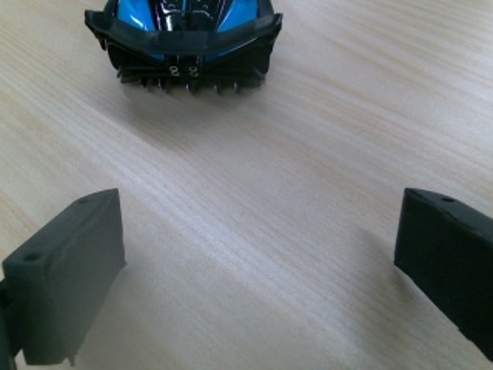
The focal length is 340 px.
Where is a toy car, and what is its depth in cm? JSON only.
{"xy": [191, 42], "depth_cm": 11.8}
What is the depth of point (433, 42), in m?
0.160
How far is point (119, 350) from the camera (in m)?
0.093
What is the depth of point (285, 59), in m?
0.153
